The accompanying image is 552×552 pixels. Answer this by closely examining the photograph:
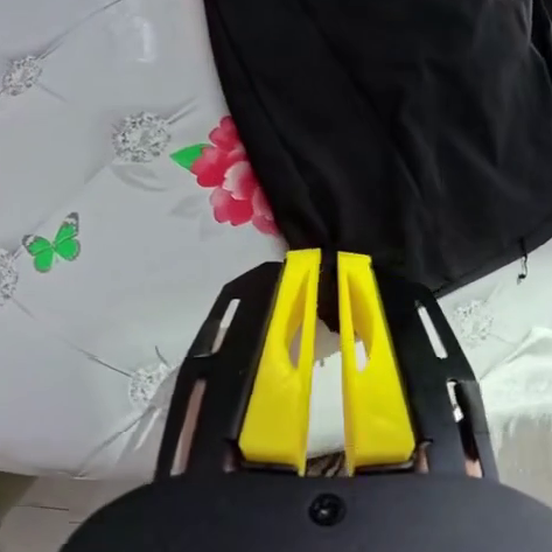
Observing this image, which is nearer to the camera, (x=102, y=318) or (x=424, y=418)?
(x=424, y=418)

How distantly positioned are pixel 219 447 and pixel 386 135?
7.41 inches

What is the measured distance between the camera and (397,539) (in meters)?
0.041

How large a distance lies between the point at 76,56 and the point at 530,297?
366mm

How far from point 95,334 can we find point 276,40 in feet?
0.662

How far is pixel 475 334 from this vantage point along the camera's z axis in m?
0.186

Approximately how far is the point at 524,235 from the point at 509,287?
0.145 ft

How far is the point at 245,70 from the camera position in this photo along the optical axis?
175 millimetres

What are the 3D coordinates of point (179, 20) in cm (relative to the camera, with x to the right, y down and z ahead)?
(-7.5, -17.1, 18.0)

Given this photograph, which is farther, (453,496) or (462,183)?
(462,183)

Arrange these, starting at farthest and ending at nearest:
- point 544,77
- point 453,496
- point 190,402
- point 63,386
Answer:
point 544,77, point 63,386, point 190,402, point 453,496

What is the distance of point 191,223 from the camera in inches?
6.90

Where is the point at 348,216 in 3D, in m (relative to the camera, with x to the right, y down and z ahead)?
(0.040, -0.033, 0.177)

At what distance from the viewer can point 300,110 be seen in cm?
17.7

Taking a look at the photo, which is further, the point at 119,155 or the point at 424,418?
the point at 119,155

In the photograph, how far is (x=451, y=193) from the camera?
187mm

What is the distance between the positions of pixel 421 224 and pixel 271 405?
6.05 inches

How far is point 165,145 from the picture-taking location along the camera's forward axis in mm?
177

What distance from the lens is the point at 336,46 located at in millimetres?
178

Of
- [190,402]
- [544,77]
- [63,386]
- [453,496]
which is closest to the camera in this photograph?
[453,496]

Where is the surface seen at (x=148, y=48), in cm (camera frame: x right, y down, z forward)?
(-9.0, -14.5, 17.7)

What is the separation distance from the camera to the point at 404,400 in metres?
0.069

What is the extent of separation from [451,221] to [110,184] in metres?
0.208
